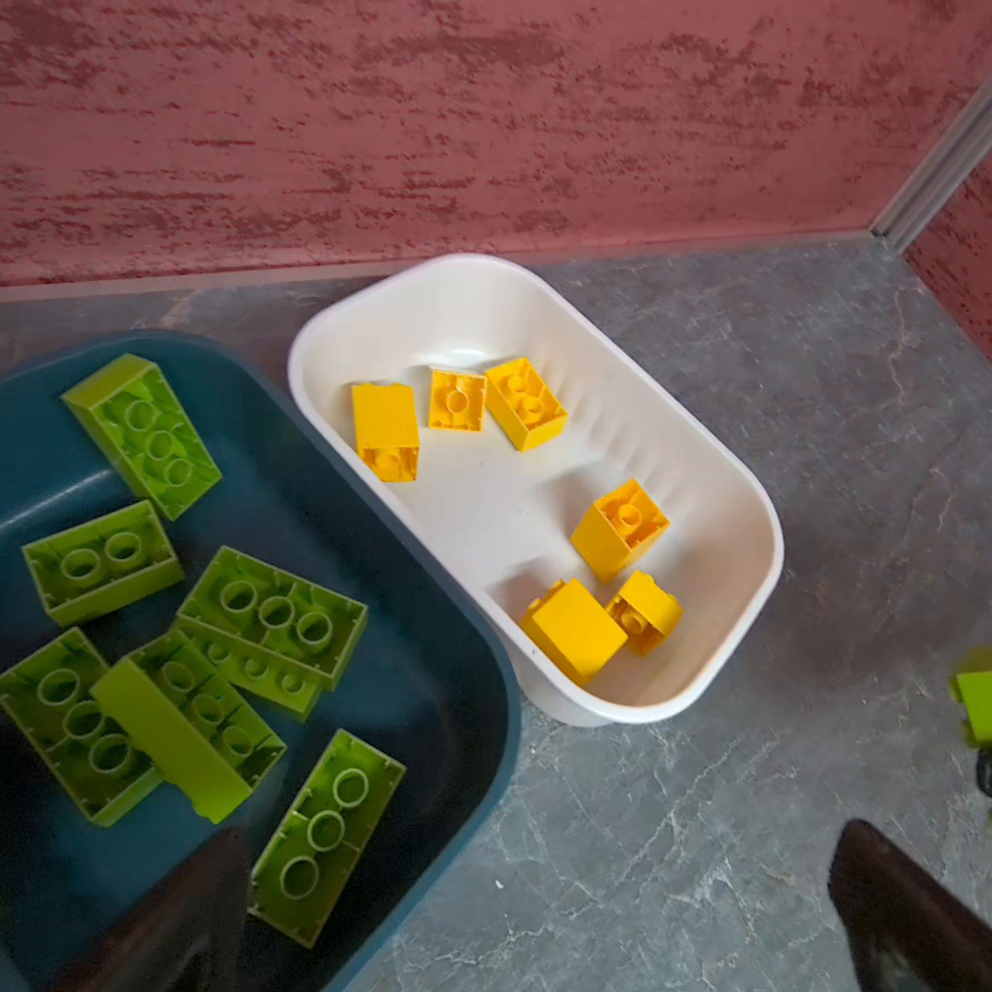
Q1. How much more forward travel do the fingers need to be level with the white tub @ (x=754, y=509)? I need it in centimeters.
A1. Approx. 22.2 centimetres.

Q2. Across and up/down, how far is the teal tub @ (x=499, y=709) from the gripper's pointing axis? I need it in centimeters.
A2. Left 1.4 centimetres, then down 7.9 centimetres.

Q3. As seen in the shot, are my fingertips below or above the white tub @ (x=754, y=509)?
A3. Below.

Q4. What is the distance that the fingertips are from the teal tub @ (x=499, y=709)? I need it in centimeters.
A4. Approx. 14.2 centimetres.

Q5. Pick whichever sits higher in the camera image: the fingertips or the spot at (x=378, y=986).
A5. The fingertips.

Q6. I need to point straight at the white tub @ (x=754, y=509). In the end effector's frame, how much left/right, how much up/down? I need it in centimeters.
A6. Right 11.7 centimetres, then down 4.9 centimetres.

